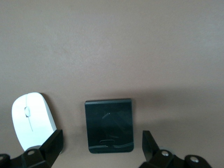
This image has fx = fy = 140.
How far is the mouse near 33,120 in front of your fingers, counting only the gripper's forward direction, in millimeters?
38 mm
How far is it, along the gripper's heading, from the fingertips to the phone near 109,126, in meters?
0.044 m
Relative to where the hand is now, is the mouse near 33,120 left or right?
Left
